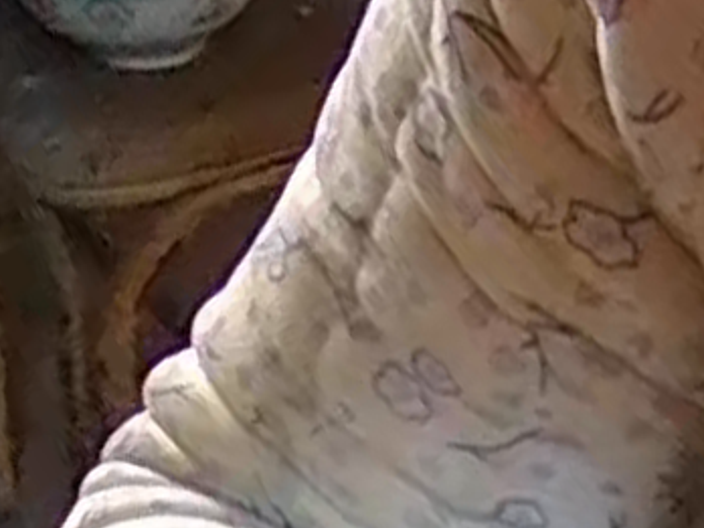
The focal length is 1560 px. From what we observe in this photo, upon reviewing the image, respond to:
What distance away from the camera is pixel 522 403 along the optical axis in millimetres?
316

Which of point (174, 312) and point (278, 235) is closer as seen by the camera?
point (278, 235)

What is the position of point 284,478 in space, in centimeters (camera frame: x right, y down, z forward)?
(-1.5, 4.8, 35.3)

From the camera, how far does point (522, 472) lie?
1.078ft

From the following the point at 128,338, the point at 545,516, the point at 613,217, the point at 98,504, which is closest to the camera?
the point at 613,217

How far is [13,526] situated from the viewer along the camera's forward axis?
3.838ft

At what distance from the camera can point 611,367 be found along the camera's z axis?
1.015ft

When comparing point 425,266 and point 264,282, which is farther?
point 264,282

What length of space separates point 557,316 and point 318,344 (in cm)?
5.7

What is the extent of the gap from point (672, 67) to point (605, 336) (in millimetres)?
66

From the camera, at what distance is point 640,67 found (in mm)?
258

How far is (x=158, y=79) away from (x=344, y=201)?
0.50m

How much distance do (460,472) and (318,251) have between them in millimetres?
55

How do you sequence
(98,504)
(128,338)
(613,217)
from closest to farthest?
(613,217) → (98,504) → (128,338)

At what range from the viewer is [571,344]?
30.7cm

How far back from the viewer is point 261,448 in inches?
13.93

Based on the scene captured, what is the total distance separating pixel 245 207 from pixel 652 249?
53.3cm

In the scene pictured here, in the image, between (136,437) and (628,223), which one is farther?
(136,437)

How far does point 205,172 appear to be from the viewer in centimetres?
78.6

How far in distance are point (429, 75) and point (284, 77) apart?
541 millimetres

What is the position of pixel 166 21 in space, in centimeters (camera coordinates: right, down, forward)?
(-9.1, -12.0, 76.2)

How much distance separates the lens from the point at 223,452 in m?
0.36

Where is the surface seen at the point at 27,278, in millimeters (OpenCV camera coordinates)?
(-233, 11, 1105)
